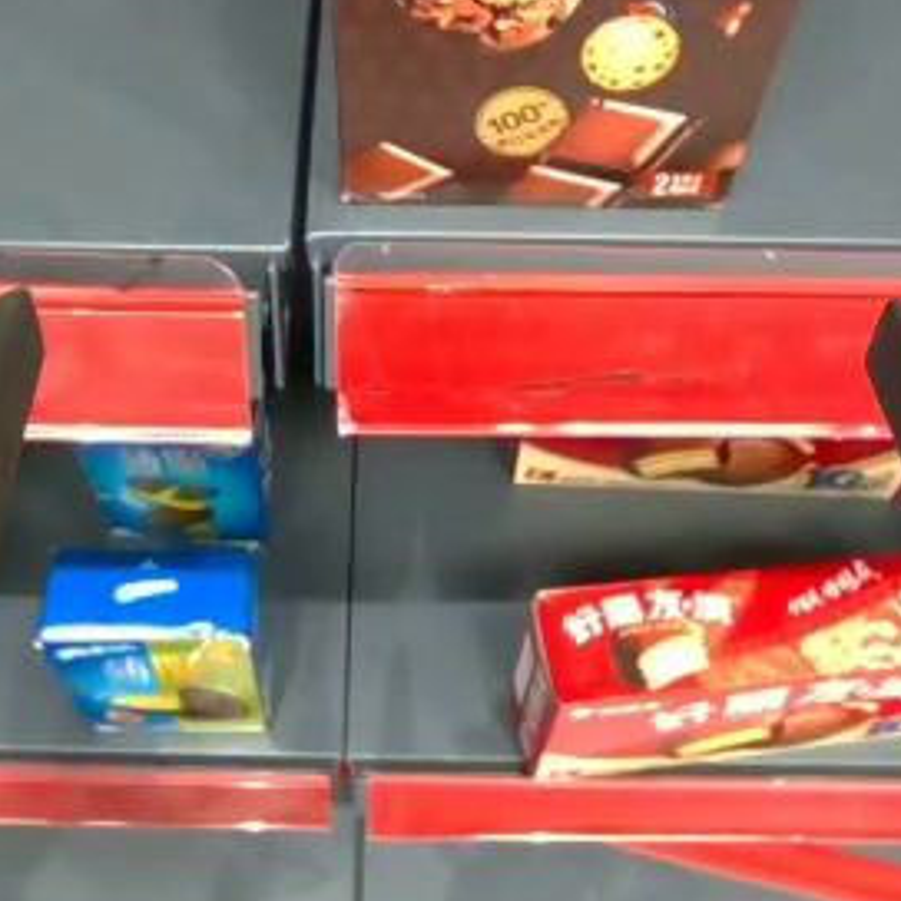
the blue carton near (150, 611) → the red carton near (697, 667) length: 25.0 centimeters
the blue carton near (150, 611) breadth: 9.6 centimeters
